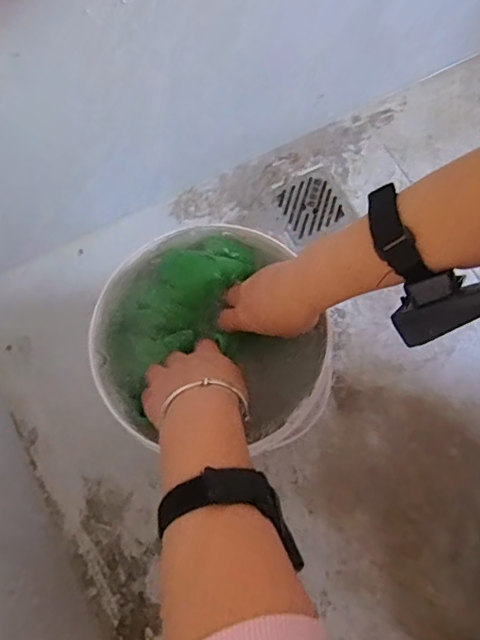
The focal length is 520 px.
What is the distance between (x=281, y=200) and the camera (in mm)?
719

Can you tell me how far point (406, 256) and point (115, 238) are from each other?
481mm

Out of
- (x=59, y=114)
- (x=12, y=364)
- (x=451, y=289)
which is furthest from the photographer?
(x=12, y=364)

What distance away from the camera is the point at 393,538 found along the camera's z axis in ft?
1.913

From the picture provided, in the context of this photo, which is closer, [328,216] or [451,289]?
[451,289]

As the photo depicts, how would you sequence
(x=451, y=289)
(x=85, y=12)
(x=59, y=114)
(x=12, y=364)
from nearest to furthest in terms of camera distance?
(x=451, y=289) → (x=85, y=12) → (x=59, y=114) → (x=12, y=364)

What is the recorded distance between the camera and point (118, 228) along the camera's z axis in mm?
725

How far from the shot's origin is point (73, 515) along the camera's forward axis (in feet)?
2.050

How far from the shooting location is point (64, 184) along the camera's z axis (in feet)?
2.031

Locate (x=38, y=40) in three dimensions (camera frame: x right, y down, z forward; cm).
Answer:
(-16.3, -23.3, 44.3)

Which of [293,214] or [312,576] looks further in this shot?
[293,214]

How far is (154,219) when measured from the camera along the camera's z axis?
0.733 metres

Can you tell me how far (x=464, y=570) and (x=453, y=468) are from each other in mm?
108

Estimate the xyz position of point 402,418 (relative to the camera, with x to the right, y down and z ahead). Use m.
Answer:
(0.200, 0.118, 0.620)

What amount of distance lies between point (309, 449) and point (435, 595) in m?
0.206

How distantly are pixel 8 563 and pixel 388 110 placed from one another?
723 mm

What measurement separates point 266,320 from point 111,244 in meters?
0.361

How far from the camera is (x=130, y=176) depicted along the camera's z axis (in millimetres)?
661

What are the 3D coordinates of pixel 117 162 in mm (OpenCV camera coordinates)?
(-140, -188, 627)

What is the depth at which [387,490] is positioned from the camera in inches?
23.56

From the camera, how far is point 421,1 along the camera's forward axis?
2.771 feet

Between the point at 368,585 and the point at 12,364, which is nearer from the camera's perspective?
the point at 368,585

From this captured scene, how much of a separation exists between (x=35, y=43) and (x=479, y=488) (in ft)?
2.078
